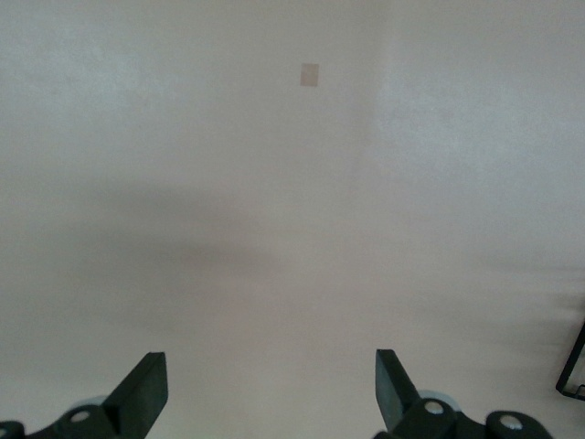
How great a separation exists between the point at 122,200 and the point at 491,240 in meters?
0.549

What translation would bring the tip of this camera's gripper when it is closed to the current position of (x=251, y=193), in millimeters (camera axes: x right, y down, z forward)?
(-53, -106, 352)

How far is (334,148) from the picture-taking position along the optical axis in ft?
1.638

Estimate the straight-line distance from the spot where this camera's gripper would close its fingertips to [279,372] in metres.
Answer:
0.445

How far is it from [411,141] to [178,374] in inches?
20.23

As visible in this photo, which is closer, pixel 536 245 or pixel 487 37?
pixel 487 37

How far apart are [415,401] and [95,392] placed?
2.131 feet

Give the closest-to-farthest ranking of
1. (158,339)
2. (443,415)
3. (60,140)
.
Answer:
(443,415)
(60,140)
(158,339)

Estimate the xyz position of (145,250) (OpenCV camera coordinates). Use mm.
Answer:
(-228, 41, 539)

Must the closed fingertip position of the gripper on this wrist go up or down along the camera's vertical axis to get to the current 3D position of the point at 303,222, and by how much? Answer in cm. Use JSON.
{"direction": "up", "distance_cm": 6.3}

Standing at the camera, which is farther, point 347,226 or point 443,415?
point 347,226

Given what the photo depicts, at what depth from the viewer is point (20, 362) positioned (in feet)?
1.915

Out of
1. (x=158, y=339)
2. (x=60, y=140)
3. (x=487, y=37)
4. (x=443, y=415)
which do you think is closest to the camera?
(x=443, y=415)

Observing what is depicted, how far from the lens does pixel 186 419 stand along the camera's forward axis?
0.595 meters

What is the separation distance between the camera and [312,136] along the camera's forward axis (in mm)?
497

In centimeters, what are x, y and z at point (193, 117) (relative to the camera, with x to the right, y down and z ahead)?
(-14.4, -14.9, 49.8)

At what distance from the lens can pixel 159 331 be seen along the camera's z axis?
1.852 feet

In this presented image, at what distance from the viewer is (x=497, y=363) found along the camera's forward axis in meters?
0.554

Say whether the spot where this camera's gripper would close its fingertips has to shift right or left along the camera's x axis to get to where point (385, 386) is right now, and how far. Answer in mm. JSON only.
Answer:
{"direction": "right", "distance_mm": 44}

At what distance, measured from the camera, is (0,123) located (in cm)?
50.9

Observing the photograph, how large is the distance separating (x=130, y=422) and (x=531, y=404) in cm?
66.4

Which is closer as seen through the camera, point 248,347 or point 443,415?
point 443,415

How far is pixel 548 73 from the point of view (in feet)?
1.543

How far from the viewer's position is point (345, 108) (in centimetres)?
48.8

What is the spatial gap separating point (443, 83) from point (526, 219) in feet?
0.752

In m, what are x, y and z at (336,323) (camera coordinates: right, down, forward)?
(0.064, 0.155, 0.551)

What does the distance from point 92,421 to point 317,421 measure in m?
0.564
